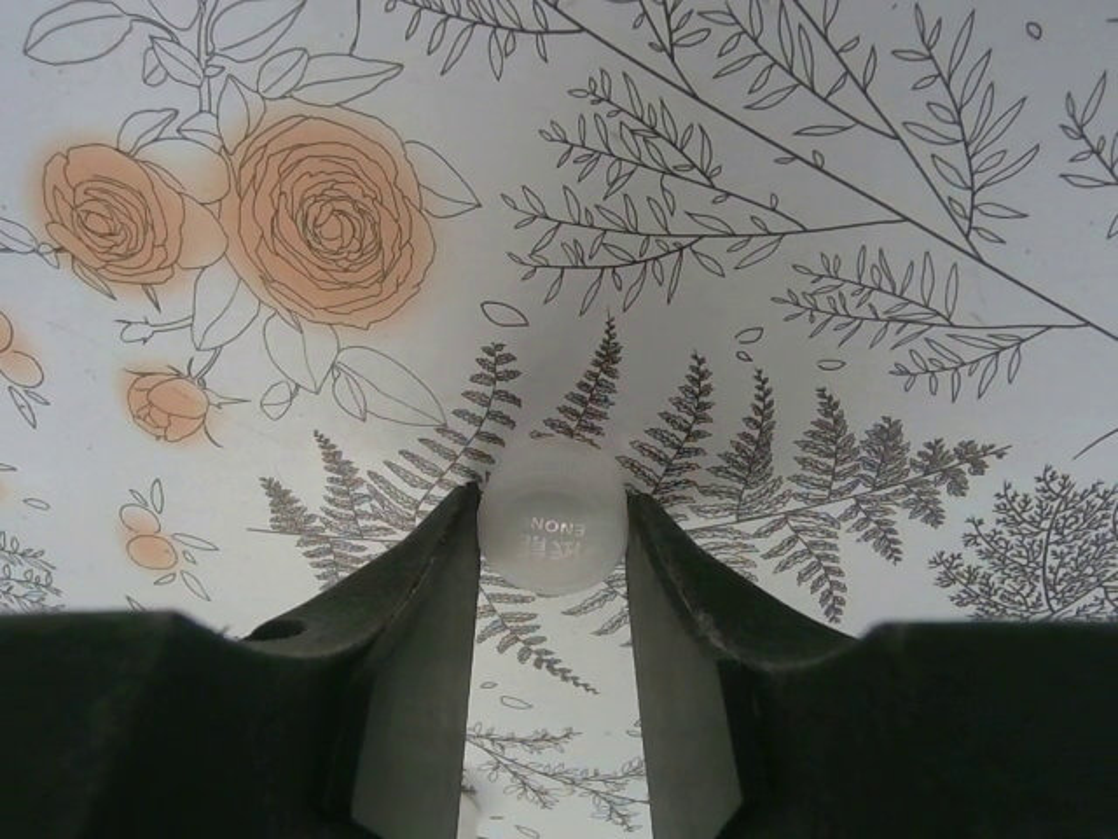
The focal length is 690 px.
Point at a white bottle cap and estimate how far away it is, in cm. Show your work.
Position in the image: (552, 516)
Opposite edges: (552, 437), (552, 595)
Apparent size = 595 - 437 = 158 px
Physical size ≈ 3.2 cm
Distance from the camera = focal length · physical size / apparent size = 690 · 3.2 / 158 = 14.0 cm
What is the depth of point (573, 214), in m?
0.12
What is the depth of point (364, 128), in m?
0.12
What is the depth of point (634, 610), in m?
0.13
